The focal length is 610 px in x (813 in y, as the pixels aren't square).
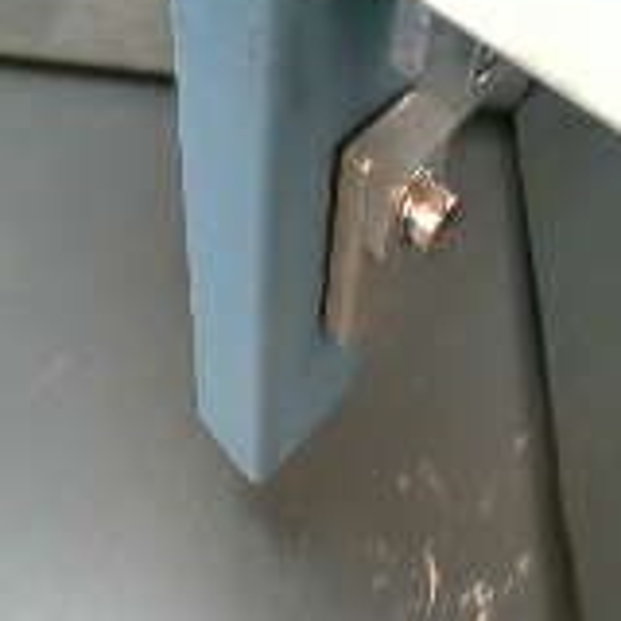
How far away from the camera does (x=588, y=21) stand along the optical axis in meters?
0.072

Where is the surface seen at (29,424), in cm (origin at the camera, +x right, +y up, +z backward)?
(-9.7, -2.9, -20.1)

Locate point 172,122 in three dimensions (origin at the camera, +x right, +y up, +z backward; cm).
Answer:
(-6.6, 6.7, -29.1)

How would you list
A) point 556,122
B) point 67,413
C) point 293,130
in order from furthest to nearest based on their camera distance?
point 556,122 → point 67,413 → point 293,130

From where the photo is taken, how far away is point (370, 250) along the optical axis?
0.421ft

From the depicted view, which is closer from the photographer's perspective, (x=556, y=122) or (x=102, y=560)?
(x=102, y=560)

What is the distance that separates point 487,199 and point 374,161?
17.0 cm

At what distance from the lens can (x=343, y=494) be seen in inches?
7.75

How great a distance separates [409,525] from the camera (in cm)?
19.3

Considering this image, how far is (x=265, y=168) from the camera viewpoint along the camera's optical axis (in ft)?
0.368

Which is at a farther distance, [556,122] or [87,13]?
[87,13]

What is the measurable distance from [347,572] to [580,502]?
2.85 inches

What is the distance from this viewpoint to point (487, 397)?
220mm

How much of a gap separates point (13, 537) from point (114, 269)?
0.090 metres

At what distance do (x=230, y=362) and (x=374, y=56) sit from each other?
0.061 metres

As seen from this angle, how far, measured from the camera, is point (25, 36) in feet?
0.980

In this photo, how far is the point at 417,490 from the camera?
0.653 ft

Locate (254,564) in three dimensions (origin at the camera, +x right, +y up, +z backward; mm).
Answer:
(-17, -59, -182)

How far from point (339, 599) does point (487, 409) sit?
77 mm

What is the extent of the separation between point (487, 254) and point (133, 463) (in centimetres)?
15.5

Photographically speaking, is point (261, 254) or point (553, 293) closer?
point (261, 254)

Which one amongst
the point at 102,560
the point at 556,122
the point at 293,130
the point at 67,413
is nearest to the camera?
the point at 293,130

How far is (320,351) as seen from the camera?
153 millimetres
